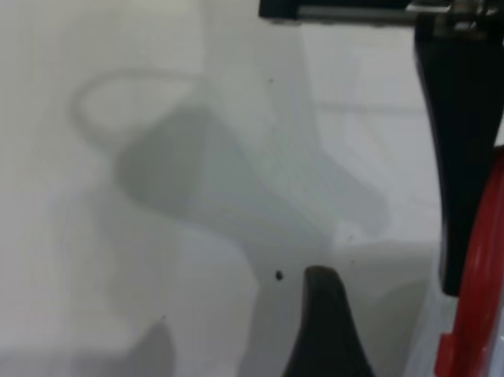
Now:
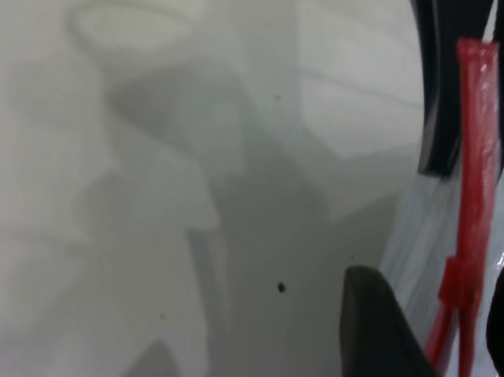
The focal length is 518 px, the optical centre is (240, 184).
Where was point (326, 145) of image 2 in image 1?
[323, 124]
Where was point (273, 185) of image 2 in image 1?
[269, 174]
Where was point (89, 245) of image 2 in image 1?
[92, 254]
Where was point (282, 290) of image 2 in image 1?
[279, 278]
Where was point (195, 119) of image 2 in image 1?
[187, 115]
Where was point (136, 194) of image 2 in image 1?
[133, 200]
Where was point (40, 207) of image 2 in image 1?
[43, 224]
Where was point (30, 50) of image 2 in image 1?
[20, 68]
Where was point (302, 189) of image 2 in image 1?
[299, 174]
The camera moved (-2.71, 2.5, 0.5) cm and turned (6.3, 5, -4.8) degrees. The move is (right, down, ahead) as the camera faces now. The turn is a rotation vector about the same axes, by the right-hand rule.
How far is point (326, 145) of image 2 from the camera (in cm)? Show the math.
In image 1: (323, 124)
Lens distortion: small
With the camera's turn undone = (323, 124) rotated by (-6.3, -5, 4.8) degrees = (279, 187)
Disparity in x = 279 − 326 = -47 px
Pixels from centre = 279 − 240 = 39 px
Depth = (focal length × move right − pixels from centre × move ahead) ÷ disparity = (518 × (-2.71) − 39 × 0.5) ÷ (-47) = (-1403.78 − 19.5) ÷ (-47) = -1423.28 ÷ (-47) = 30.3 cm
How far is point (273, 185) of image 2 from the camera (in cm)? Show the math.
In image 1: (269, 174)
Lens distortion: small
With the camera's turn undone = (269, 174) rotated by (-6.3, -5, 4.8) degrees = (222, 232)
Disparity in x = 222 − 273 = -51 px
Pixels from centre = 222 − 240 = -18 px
Depth = (focal length × move right − pixels from centre × move ahead) ÷ disparity = (518 × (-2.71) − (-18) × 0.5) ÷ (-51) = (-1403.78 − (-9)) ÷ (-51) = -1394.78 ÷ (-51) = 27.3 cm
